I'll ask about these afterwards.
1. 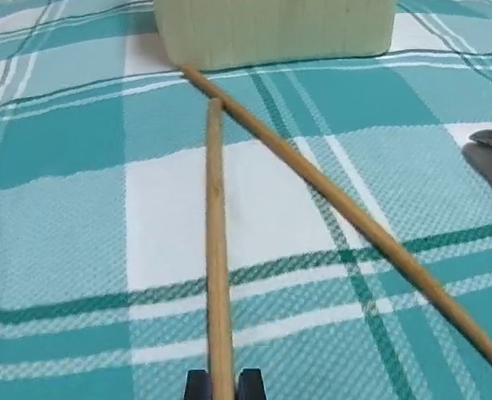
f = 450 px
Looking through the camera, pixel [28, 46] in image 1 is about 0.339 m away.
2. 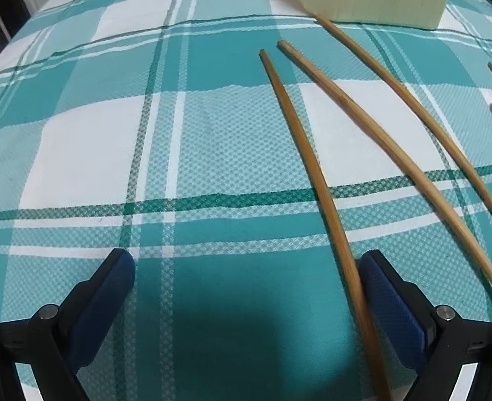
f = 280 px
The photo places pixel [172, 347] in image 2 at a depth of 0.100 m.
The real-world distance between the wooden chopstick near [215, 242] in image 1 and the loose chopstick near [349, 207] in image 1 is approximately 0.054 m.
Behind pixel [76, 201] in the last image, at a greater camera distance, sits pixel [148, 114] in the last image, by 0.025 m.
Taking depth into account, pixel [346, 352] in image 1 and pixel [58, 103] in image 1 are 0.218 m apart.
